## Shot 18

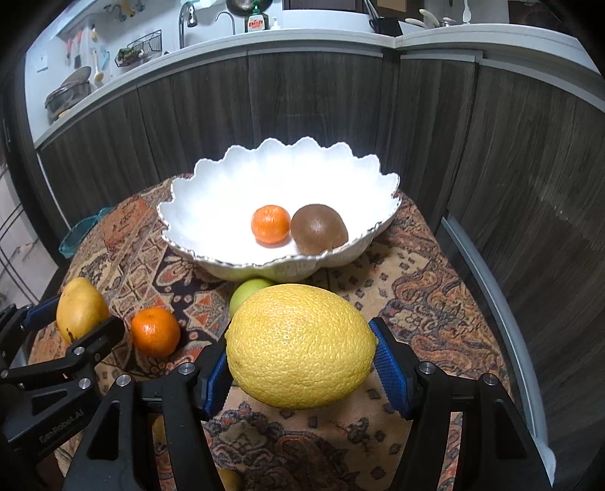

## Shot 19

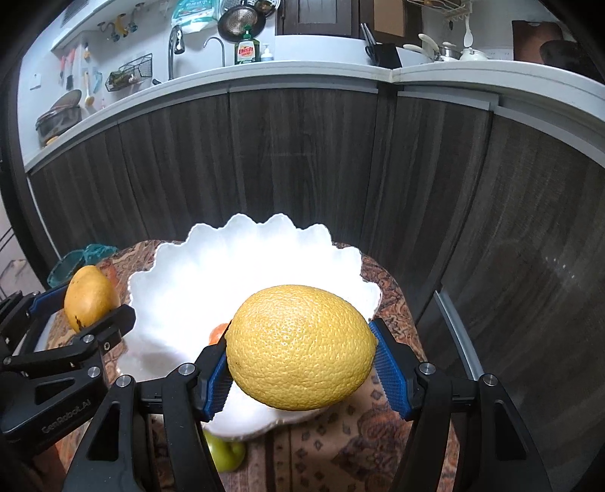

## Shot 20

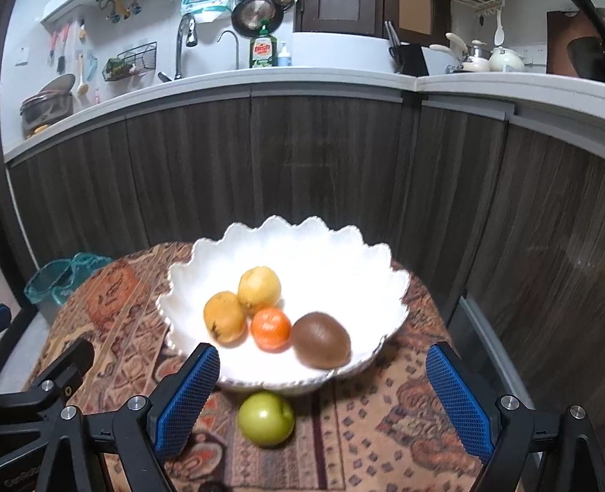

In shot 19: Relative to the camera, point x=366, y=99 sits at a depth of 50cm.
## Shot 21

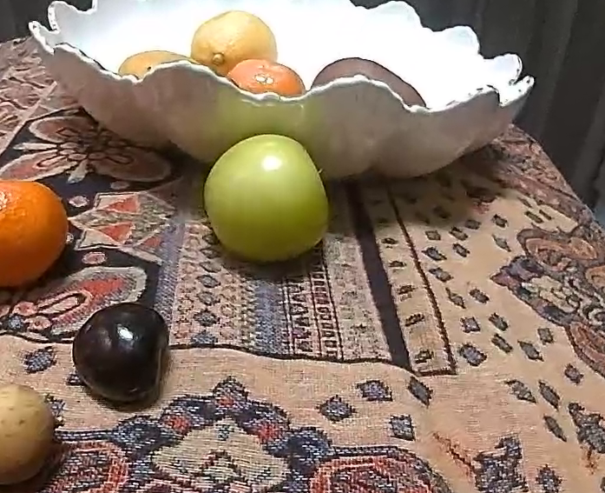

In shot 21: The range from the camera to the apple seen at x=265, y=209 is 19cm.
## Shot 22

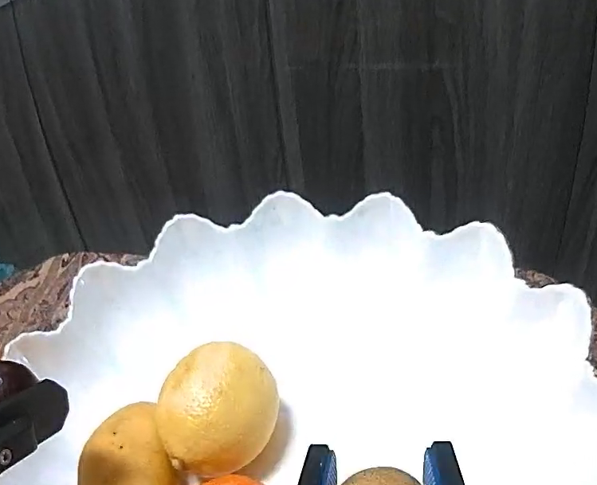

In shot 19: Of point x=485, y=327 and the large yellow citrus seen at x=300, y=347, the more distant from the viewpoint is point x=485, y=327.
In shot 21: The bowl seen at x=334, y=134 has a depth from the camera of 21cm.
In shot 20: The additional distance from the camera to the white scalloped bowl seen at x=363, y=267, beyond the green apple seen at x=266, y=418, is 18cm.
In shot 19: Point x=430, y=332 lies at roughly 41cm from the camera.
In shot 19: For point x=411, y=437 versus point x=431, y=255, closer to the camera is point x=411, y=437.
